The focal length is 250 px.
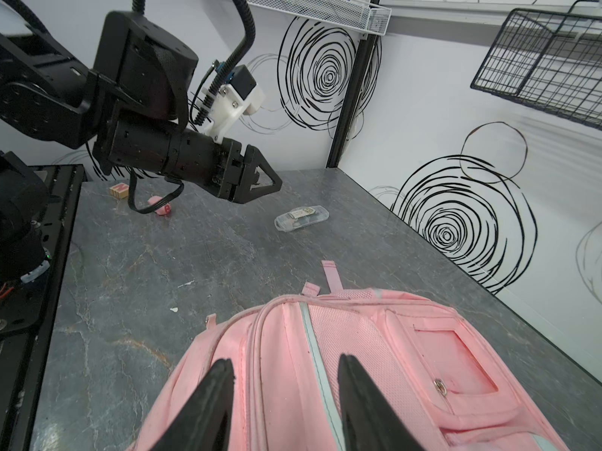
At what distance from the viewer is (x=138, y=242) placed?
1.381ft

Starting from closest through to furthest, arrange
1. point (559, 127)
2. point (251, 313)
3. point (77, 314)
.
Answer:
point (251, 313), point (77, 314), point (559, 127)

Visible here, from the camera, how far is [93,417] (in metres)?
0.24

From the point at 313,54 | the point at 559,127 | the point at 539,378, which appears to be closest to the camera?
the point at 539,378

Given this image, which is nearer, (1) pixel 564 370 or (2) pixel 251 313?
(2) pixel 251 313

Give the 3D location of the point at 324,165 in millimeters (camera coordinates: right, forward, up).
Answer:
(82, 928, 204)

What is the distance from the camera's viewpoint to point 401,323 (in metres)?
0.30

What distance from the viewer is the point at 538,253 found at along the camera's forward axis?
1.667ft

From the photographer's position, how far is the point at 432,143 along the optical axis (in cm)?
65.4

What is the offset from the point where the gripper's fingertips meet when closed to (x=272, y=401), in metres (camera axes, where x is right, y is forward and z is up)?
(-0.013, 0.086, -0.069)

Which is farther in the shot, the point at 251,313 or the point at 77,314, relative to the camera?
the point at 77,314

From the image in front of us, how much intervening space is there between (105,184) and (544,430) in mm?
775

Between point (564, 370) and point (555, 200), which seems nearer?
point (564, 370)

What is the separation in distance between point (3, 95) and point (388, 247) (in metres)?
0.60

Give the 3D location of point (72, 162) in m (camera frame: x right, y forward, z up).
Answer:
(-0.524, 0.539, 0.134)

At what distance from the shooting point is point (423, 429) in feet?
0.65

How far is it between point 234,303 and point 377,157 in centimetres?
61.9

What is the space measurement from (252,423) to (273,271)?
28.5 centimetres

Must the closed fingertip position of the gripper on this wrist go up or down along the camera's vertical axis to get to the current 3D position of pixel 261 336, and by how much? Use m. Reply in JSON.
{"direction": "down", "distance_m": 0.036}

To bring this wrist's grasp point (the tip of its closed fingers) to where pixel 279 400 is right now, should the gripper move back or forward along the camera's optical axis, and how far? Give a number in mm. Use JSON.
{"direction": "forward", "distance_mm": 89}

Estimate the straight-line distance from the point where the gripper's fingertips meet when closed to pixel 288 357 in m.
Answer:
0.13

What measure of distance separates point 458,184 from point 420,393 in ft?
1.68

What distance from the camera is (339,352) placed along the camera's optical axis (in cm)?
22.8

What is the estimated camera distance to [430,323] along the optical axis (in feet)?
1.09

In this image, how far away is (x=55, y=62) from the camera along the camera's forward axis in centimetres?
20.2

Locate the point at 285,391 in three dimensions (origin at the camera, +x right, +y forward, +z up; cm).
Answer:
(-1.2, 19.0, -11.7)

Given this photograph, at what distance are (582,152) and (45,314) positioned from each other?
2.720 ft
